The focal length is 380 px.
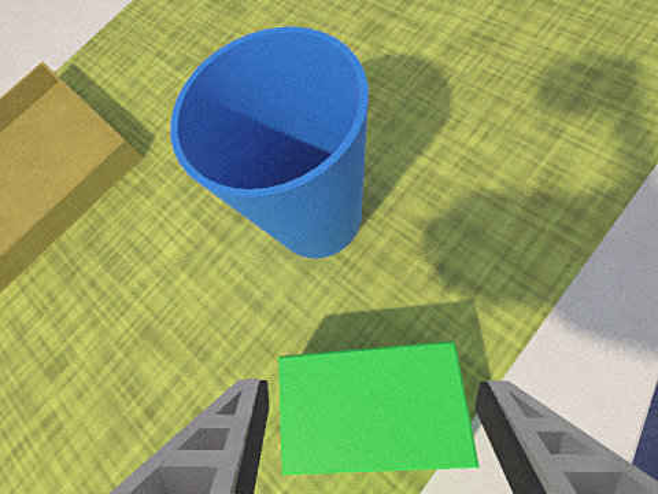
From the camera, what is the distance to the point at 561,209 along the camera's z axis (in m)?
0.215

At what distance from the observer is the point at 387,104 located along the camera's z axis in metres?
0.259

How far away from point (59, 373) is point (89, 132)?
0.182 m

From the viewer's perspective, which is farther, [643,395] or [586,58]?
[586,58]

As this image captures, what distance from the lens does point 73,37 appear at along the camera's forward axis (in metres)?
0.345

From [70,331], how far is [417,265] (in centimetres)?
22.4

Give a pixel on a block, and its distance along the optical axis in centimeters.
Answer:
(374,410), 16.2 centimeters

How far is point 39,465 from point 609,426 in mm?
302

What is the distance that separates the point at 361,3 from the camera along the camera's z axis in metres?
0.295

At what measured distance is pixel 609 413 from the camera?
0.179 meters

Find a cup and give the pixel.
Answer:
(280, 135)

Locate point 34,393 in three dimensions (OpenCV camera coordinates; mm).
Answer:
(-183, 91, 230)

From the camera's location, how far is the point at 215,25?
31.6cm

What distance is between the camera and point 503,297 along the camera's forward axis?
204mm

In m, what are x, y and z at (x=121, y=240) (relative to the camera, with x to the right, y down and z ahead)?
(-0.144, -0.004, 0.258)

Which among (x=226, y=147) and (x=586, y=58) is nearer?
(x=226, y=147)

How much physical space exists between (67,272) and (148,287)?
0.217 ft

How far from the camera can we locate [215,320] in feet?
0.743
